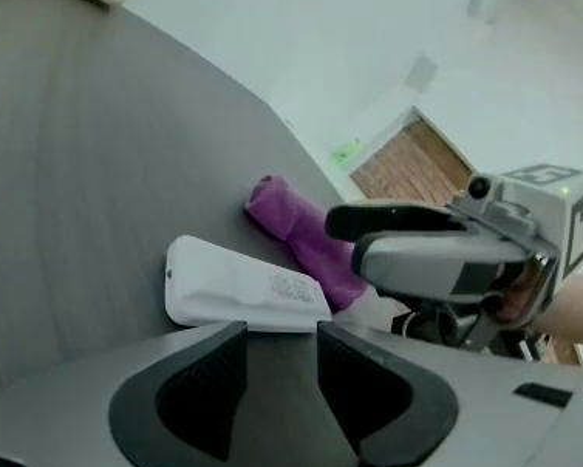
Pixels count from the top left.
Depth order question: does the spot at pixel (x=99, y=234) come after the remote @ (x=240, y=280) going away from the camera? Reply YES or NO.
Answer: NO
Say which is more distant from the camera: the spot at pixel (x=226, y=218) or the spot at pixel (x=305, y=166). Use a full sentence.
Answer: Looking at the spot at pixel (x=226, y=218) and the spot at pixel (x=305, y=166), the one further back is the spot at pixel (x=305, y=166).
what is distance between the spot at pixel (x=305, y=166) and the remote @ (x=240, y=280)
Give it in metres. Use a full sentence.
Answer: The distance of the spot at pixel (x=305, y=166) from the remote @ (x=240, y=280) is about 0.496m.
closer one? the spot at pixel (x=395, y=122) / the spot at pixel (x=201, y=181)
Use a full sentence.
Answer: Out of the spot at pixel (x=395, y=122) and the spot at pixel (x=201, y=181), closest to the camera is the spot at pixel (x=201, y=181).
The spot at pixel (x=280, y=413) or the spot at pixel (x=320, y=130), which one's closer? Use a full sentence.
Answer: For the spot at pixel (x=320, y=130) versus the spot at pixel (x=280, y=413), closer to the camera is the spot at pixel (x=280, y=413).
